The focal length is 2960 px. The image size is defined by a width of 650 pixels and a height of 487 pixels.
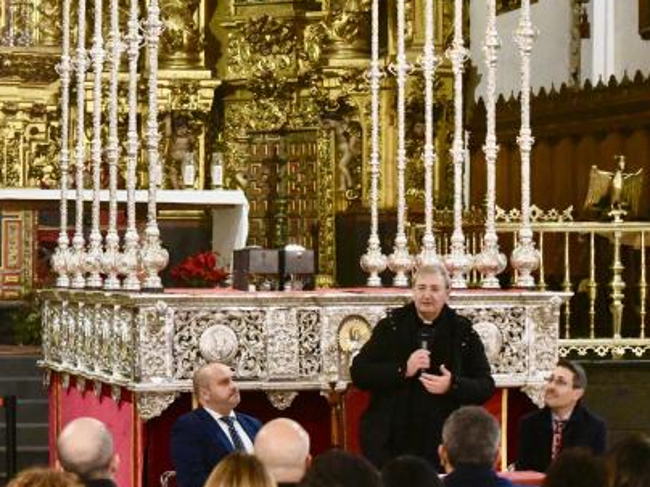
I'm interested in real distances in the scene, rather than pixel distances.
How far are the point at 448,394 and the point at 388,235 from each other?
14.6 m

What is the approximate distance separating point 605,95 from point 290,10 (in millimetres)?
5744

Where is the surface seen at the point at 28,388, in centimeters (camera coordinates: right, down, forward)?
(-224, 109, 2229)

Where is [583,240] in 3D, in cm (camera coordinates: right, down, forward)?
(210, -3, 2415)

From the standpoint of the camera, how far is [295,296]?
16.3m

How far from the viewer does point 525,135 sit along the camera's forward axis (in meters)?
17.4

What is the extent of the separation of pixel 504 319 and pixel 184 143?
13.7m

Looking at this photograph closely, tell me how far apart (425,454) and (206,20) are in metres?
16.7

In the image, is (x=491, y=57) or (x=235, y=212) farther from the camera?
(x=235, y=212)

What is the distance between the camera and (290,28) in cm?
3020

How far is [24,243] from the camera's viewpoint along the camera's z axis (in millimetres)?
26941

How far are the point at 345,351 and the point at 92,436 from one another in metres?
6.61

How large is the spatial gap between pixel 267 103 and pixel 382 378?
16.1 m

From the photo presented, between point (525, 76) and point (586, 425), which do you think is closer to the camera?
point (586, 425)

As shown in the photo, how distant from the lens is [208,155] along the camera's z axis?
3047cm

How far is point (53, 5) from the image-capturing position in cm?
3034

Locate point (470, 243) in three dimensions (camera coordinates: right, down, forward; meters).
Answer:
(1.20, 0.00, 24.44)

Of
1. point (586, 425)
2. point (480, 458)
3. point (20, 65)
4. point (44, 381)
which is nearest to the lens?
point (480, 458)

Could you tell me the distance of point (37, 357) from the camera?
2273cm

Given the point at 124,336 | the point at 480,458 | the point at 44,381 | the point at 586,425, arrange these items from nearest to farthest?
the point at 480,458 → the point at 586,425 → the point at 124,336 → the point at 44,381

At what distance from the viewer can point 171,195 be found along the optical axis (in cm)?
2684

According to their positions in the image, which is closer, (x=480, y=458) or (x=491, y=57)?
(x=480, y=458)

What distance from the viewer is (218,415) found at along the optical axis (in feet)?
44.6
